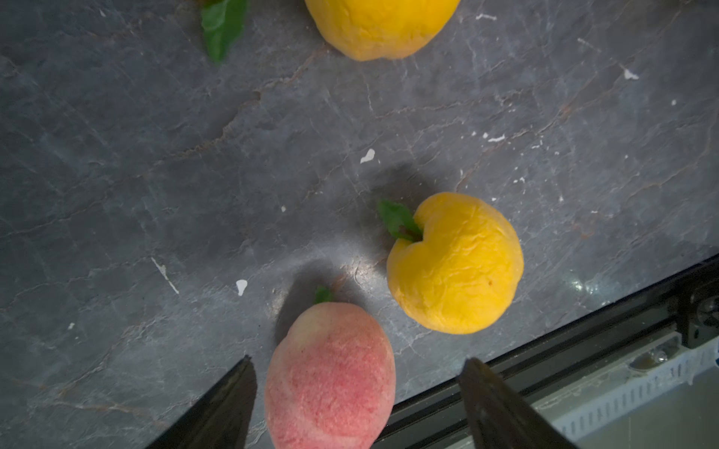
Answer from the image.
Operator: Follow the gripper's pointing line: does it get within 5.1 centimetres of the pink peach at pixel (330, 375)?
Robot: Yep
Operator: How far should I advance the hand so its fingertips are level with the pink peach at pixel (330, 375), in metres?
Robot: Roughly 0.017 metres
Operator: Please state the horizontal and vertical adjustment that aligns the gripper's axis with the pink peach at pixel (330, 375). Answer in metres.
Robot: Left by 0.013 metres, down by 0.027 metres
